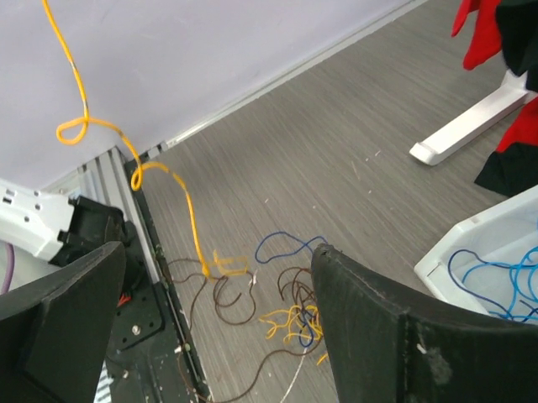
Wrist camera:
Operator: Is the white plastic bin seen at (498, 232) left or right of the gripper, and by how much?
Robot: Right 10.5 inches
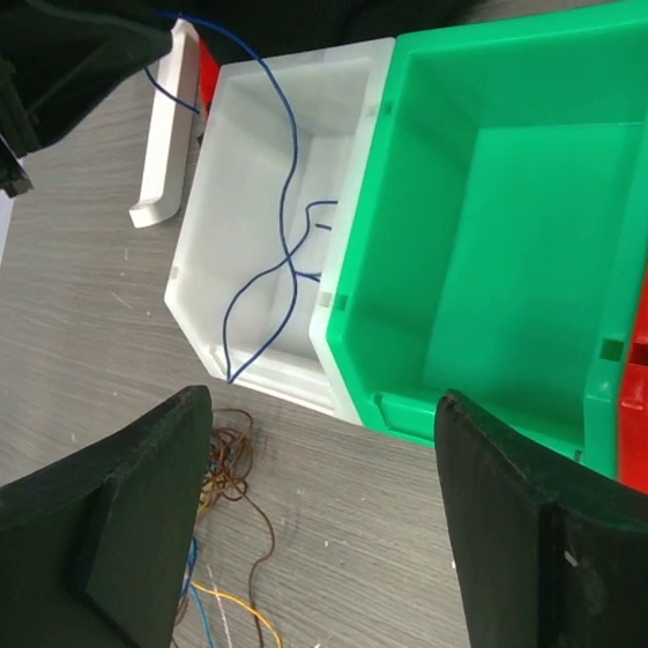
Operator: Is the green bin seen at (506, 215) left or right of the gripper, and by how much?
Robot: Right 3.7 inches
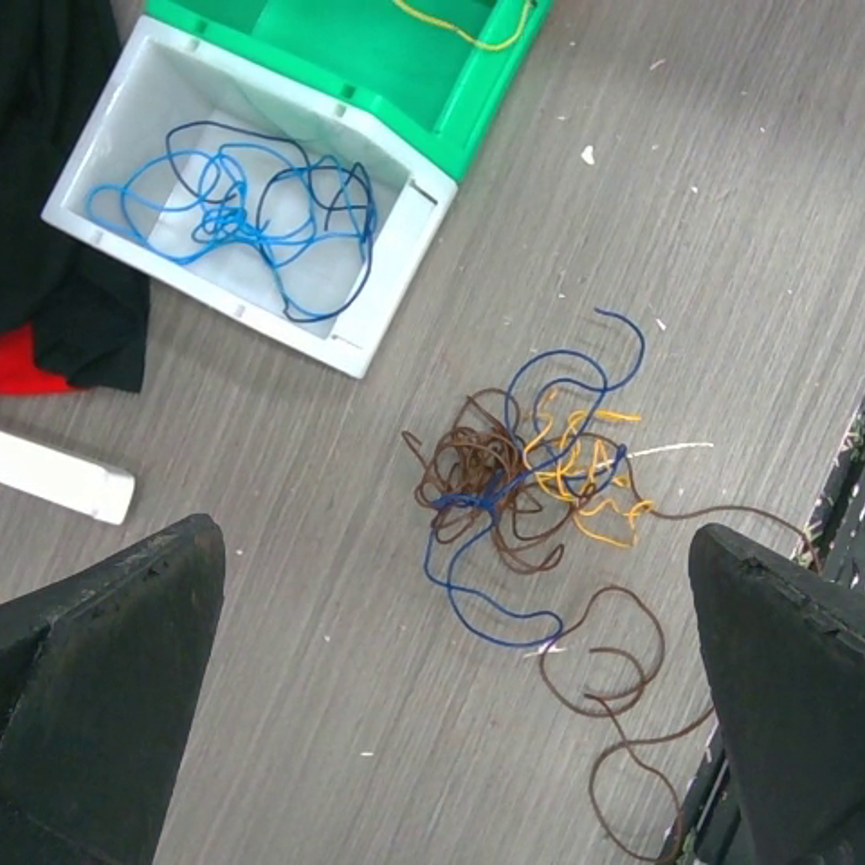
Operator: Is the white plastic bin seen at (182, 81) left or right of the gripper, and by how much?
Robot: Left 6.1 inches
